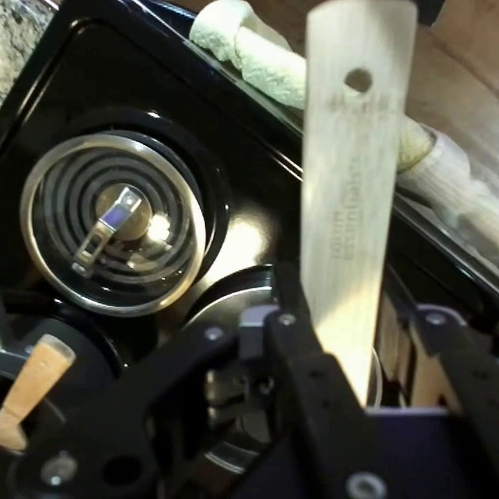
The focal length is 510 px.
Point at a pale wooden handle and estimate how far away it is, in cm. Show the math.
Pixel: (50, 359)
Edge pixels: (22, 369), (51, 388)
Size in pixels = √((51 − 22)² + (388 − 369)²) = 35 px
Physical size ≈ 2.4 cm
Distance from the camera = focal length × physical size / size in pixels = 510 × 2.4 / 35 = 35.0 cm
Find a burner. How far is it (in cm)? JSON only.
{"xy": [112, 217], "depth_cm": 43.5}
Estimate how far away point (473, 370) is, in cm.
10.0
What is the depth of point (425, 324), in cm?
12.9
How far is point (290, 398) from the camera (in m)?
0.09
